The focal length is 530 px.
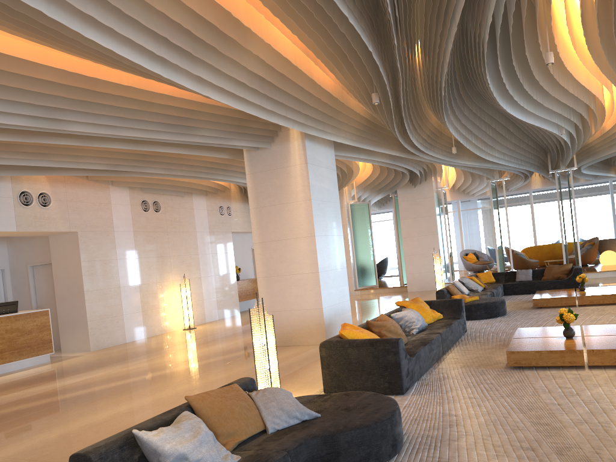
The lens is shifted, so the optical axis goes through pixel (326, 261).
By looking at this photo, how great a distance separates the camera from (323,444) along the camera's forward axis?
352 centimetres

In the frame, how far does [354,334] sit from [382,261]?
1961 centimetres

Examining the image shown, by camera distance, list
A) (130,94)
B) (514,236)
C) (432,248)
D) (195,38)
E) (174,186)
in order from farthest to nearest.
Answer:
1. (514,236)
2. (432,248)
3. (174,186)
4. (130,94)
5. (195,38)

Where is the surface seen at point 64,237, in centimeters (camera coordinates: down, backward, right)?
(-53, -1163, -572)

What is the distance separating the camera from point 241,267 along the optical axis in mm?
17945

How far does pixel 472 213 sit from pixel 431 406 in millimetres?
21036

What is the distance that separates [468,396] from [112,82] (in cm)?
567

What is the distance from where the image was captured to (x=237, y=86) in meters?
6.56

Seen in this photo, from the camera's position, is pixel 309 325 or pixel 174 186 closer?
pixel 309 325

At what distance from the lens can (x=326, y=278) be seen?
9393 mm

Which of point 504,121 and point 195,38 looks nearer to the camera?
point 195,38

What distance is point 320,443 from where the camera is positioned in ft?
11.5

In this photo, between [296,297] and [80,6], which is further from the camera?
[296,297]

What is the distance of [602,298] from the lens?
33.4 feet

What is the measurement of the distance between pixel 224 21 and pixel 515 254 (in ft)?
52.2

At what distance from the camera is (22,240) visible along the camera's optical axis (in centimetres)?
1248

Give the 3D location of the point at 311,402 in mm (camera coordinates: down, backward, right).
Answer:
(1160, -4410, -125)

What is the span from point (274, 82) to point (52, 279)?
8.32 m

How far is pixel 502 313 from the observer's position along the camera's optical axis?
10.1m

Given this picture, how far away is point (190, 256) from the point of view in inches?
582

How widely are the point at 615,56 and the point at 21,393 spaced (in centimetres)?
1025

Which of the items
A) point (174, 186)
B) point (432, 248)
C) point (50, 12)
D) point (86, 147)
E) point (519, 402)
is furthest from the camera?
point (432, 248)

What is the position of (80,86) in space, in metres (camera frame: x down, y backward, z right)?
(-2.11, -6.41, -2.96)
